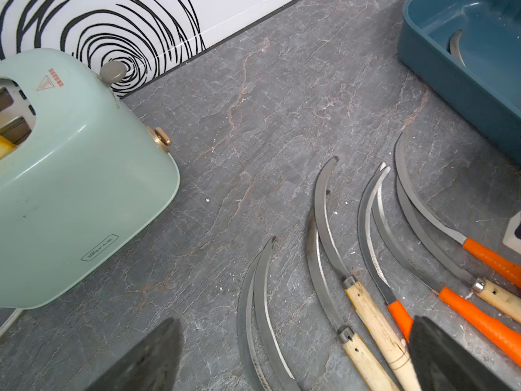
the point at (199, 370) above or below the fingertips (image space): Below.
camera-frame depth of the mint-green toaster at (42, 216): 8 inches.
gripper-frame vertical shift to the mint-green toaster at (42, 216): Down 1 inch.
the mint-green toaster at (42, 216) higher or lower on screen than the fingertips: Higher.
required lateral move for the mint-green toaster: Left.
